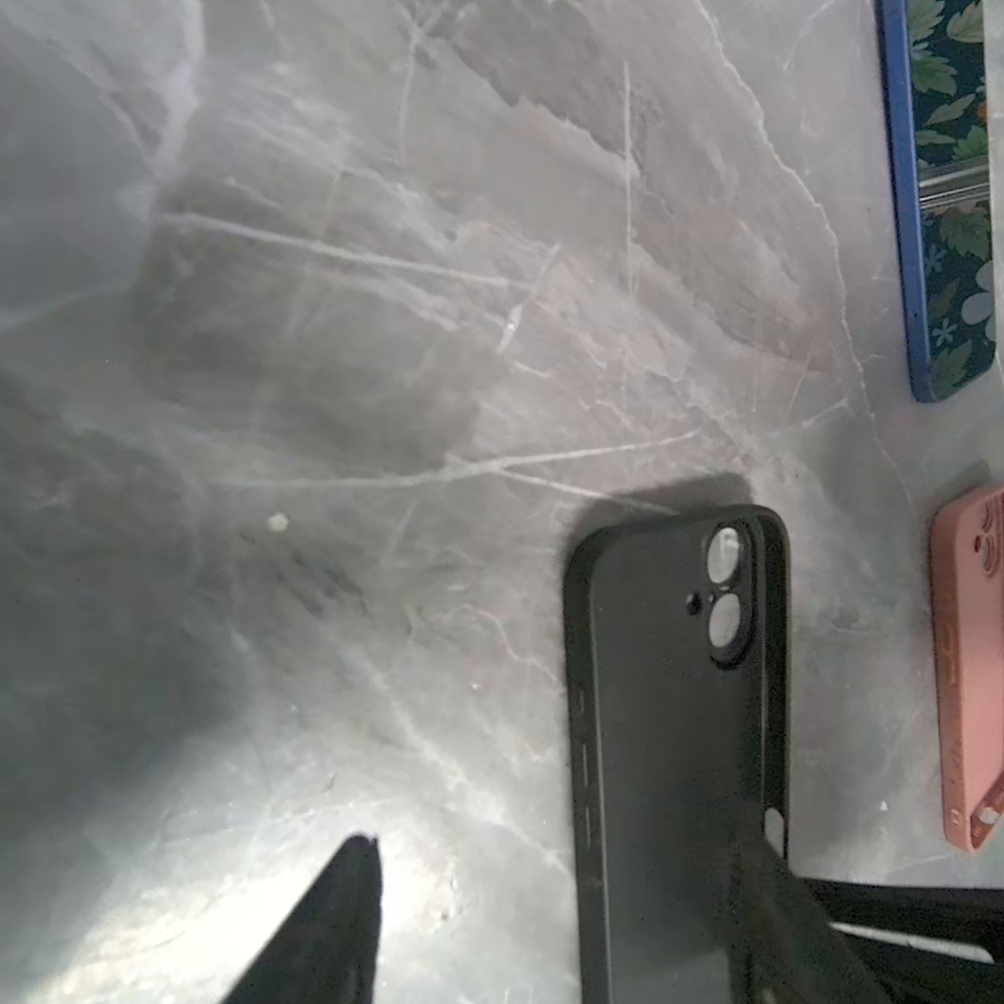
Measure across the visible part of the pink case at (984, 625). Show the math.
Real size ≈ 15.9 cm
Endpoints: (977, 488), (995, 825)
Size in the image = √((995 - 977)² + (825 - 488)²) = 337 px
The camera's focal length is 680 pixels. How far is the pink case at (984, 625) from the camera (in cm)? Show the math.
Distance from the camera = focal length · real size / size in the image = 680 · 15.9 / 337 = 32.1 cm
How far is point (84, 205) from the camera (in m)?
0.10
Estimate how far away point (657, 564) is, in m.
0.18
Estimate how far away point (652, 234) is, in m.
0.17
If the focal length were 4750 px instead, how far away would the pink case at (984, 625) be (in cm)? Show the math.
Distance from the camera = focal length · real size / size in the image = 4750 · 15.9 / 337 = 224.1 cm
